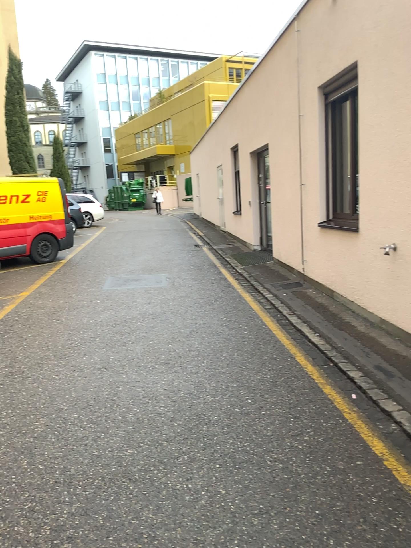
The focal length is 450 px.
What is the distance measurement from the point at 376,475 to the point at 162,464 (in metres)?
1.17

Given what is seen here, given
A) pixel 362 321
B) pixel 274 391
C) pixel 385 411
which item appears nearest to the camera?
pixel 385 411

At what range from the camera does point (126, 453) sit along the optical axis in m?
2.69

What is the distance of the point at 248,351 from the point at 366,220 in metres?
1.83

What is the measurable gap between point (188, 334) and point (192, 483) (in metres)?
2.40

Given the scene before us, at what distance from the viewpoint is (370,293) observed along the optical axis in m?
4.75

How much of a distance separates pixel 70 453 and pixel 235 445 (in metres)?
0.99

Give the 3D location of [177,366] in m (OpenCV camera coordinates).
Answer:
(-0.24, 0.86, 3.98)

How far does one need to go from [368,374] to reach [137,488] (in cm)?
208

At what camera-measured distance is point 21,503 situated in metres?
2.31

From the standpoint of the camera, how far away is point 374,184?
175 inches

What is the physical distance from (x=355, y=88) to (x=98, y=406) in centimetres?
402

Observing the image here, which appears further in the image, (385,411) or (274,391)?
(274,391)

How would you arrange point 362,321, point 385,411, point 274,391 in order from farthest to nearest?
1. point 362,321
2. point 274,391
3. point 385,411

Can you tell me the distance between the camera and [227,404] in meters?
3.26

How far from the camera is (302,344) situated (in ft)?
14.3

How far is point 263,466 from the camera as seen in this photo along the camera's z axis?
99.6 inches

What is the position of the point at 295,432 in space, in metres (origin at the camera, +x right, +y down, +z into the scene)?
(0.57, 1.04, 2.87)

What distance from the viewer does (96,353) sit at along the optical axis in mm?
4332

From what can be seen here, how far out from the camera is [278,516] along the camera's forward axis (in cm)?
215

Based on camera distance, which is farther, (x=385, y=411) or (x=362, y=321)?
(x=362, y=321)

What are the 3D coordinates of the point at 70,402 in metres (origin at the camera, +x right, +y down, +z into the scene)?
(-0.99, 0.99, 3.36)
